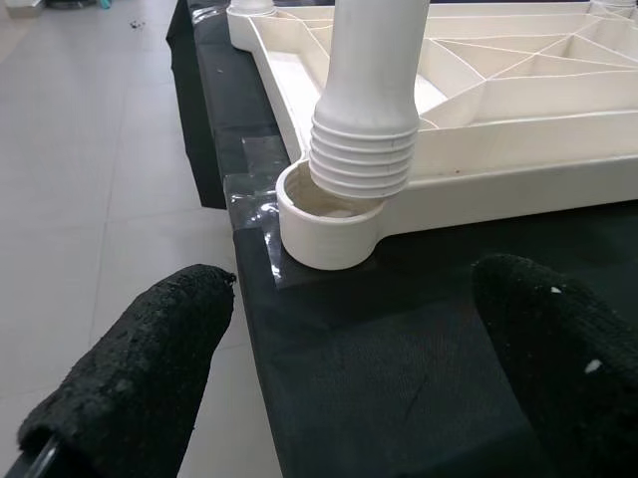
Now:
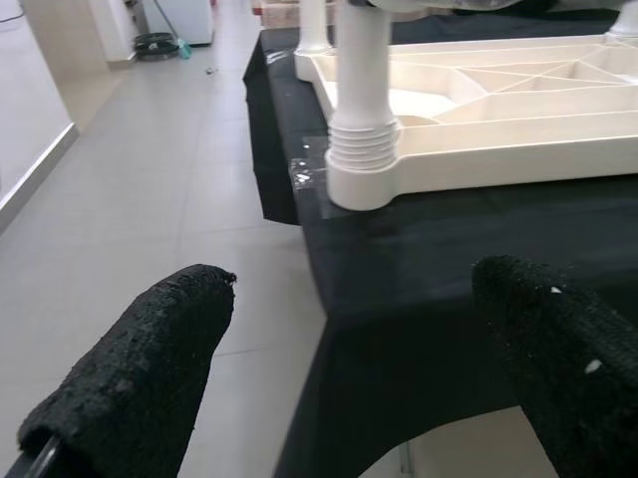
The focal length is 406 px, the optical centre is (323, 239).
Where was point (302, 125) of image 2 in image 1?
[240, 120]
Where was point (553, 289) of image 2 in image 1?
on the gripper
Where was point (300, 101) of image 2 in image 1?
[237, 80]
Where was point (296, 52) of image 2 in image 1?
[229, 9]
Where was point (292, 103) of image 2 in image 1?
[226, 82]
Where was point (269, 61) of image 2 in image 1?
[196, 20]
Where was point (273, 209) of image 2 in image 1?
[208, 193]
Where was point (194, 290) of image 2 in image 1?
on the gripper
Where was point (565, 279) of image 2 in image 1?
on the gripper
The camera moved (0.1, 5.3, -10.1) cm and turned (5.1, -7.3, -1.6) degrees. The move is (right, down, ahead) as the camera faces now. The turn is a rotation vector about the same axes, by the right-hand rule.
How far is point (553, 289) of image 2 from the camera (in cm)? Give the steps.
Match in image 1: it moves with the camera, so can't triangulate
Estimated depth ≈ 7.5 cm
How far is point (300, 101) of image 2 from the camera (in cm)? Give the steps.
Match in image 1: (237, 80)
Lens distortion: small
Without the rotation = (237, 80) rotated by (-5.1, 7.3, 1.6) degrees = (295, 121)
Shift in y = 121 - 101 = 20 px
Pixels from centre = 121 - 239 = -118 px
Depth = (focal length * move down - pixels from centre * move ahead) / shift = (406 * 5.3 - (-118) * (-10.1)) / 20 = (2151.8 - 1191.8) / 20 = 960 / 20 = 48.0 cm
